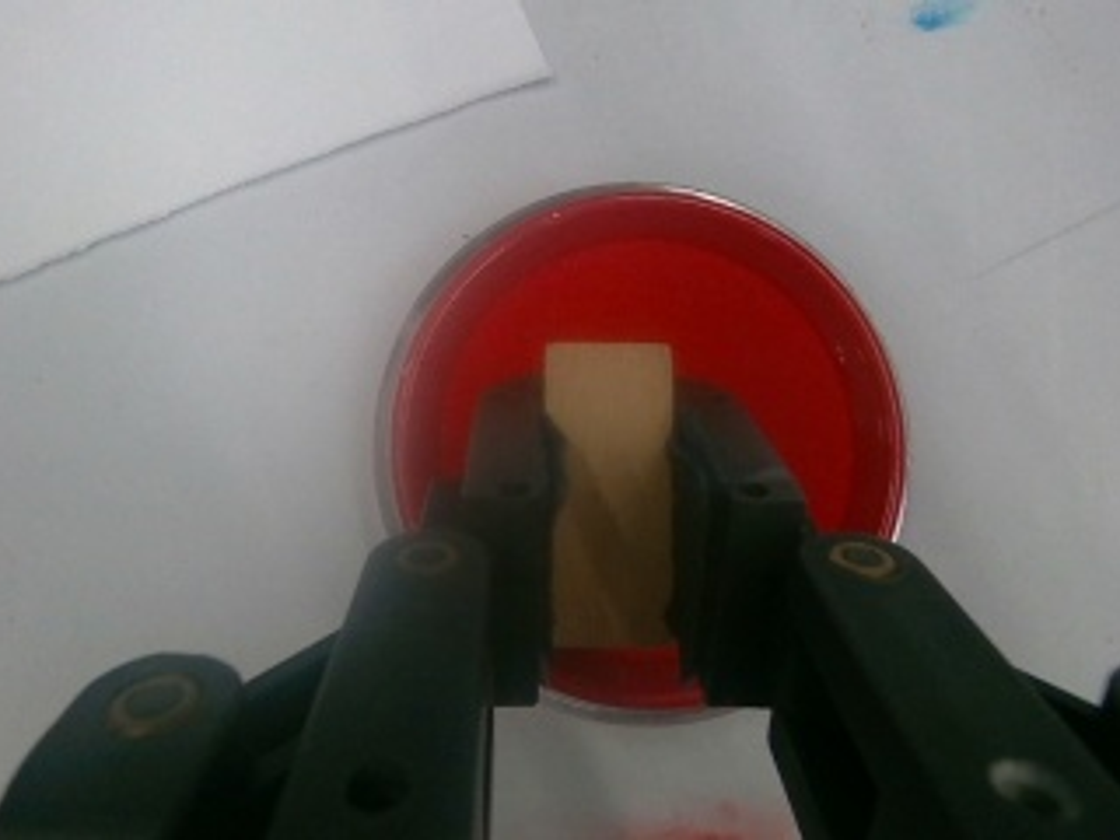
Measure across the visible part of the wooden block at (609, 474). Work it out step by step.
True size ≈ 3.7 cm
Endpoints: (609, 344), (609, 652)
Size in pixels = 652 - 344 = 308 px
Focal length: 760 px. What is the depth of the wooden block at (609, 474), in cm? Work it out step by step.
Depth = focal length · true size / size in pixels = 760 · 3.7 / 308 = 9.1 cm
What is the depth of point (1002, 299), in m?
0.133
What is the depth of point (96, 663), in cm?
11.5
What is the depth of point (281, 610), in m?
0.118
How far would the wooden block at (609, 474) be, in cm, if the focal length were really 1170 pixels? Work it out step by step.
Depth = focal length · true size / size in pixels = 1170 · 3.7 / 308 = 14.1 cm
